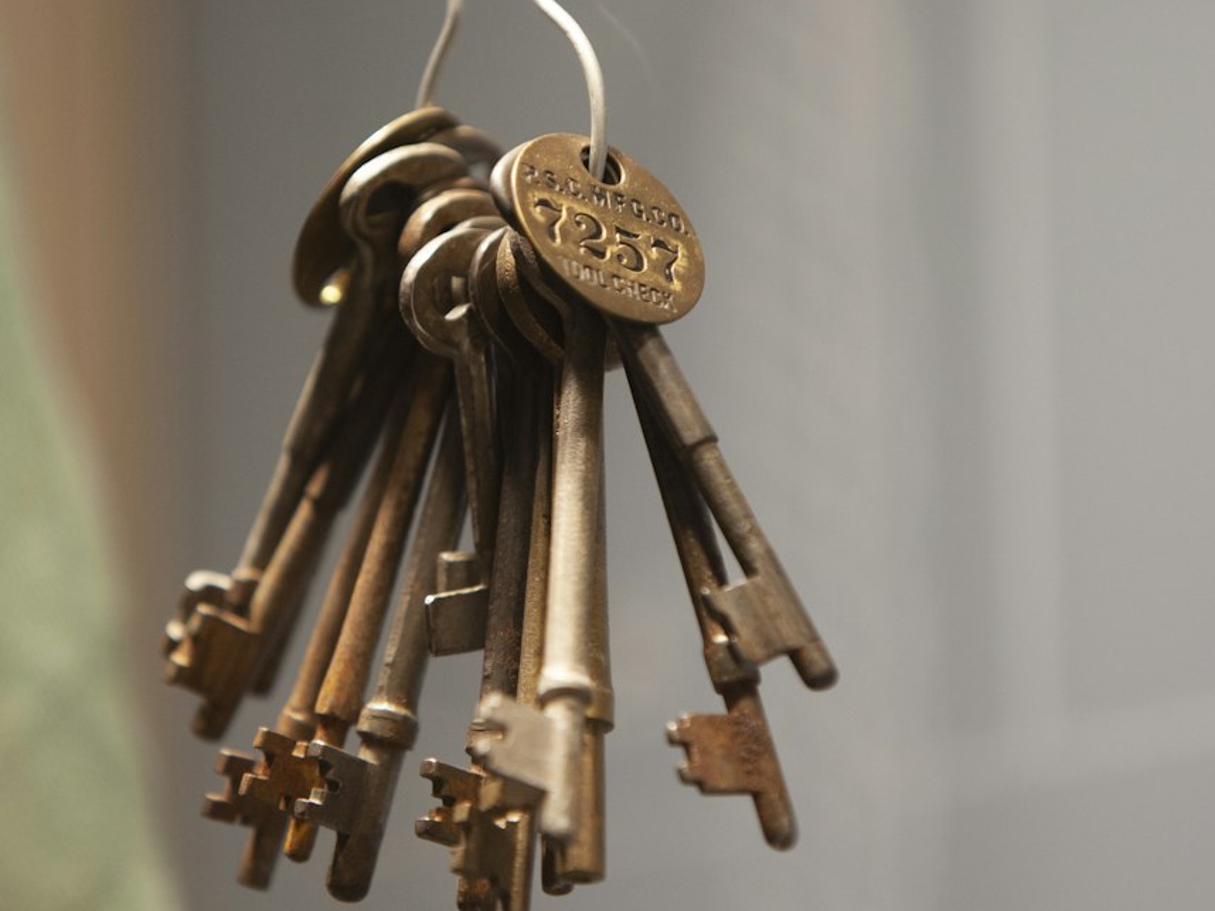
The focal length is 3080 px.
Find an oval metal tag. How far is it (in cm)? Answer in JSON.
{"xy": [606, 230], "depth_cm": 47.9}
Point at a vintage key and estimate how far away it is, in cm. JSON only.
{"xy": [504, 638], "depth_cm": 47.6}
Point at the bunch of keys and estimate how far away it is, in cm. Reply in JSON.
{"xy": [482, 499], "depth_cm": 49.0}
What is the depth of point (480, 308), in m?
0.49
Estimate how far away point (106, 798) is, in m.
0.40
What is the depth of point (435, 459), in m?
0.52
